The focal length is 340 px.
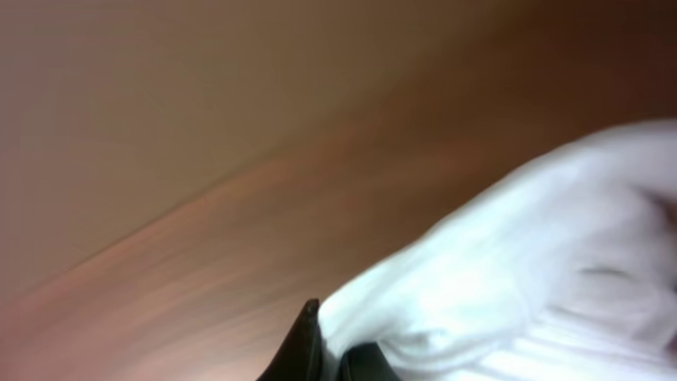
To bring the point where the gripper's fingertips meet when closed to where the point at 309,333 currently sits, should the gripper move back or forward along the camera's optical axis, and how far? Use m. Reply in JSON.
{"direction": "back", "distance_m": 0.024}

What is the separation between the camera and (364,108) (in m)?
0.514

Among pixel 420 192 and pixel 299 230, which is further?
pixel 299 230

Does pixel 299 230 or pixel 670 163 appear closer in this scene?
pixel 670 163

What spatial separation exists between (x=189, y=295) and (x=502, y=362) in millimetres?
400

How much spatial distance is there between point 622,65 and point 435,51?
21.0 centimetres

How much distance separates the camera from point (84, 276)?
0.618 m

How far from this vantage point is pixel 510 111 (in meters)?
0.407

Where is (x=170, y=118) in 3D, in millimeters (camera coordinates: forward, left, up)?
(442, 213, 92)

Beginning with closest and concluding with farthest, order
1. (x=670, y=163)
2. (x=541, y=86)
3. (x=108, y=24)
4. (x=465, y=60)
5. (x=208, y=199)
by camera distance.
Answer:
(x=670, y=163) < (x=108, y=24) < (x=541, y=86) < (x=465, y=60) < (x=208, y=199)

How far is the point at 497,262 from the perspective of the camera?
331 millimetres

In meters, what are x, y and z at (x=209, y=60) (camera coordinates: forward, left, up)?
(0.397, 0.146, 0.149)

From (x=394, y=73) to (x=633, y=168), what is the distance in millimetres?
293

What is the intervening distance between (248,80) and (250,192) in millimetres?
176

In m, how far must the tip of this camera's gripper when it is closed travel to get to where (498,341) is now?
0.276

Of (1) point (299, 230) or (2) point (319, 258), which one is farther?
(1) point (299, 230)

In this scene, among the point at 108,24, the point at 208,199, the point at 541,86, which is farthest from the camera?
the point at 208,199

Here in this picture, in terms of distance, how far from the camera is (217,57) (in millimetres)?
397

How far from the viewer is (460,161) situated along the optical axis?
40.4 centimetres

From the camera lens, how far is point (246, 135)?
500mm

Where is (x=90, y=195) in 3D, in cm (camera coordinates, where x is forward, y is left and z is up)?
(50.9, 36.6, -0.9)

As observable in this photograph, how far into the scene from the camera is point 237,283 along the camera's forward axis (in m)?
0.459

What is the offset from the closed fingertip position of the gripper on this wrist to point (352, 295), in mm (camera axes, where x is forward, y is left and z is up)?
(281, -19, -82)

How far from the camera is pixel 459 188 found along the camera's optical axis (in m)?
0.388

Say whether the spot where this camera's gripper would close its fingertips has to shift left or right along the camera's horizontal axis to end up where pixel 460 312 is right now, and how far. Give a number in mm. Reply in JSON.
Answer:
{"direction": "right", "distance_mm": 119}

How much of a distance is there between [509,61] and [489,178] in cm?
17.5
